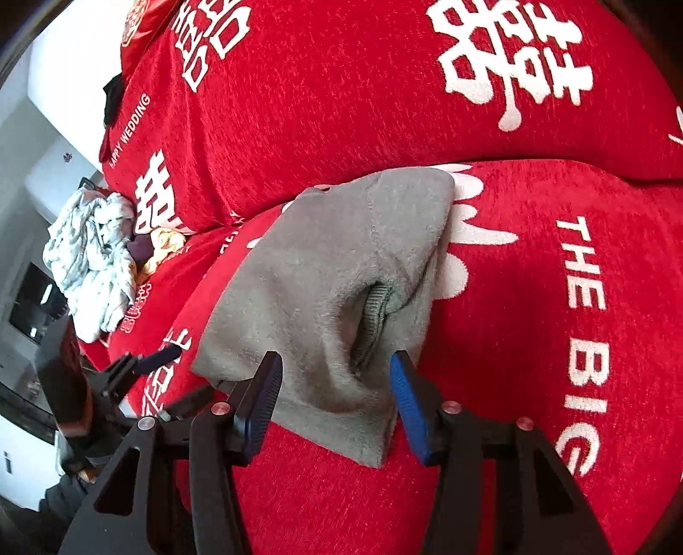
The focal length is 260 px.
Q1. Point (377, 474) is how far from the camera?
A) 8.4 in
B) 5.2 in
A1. B

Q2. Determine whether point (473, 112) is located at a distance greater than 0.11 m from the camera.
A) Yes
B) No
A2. A

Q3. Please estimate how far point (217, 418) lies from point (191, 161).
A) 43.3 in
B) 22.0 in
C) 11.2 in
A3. B

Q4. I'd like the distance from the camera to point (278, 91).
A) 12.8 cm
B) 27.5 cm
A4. B

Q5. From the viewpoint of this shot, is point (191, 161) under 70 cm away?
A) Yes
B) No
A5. A

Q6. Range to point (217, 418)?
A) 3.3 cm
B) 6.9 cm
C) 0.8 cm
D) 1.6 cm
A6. B

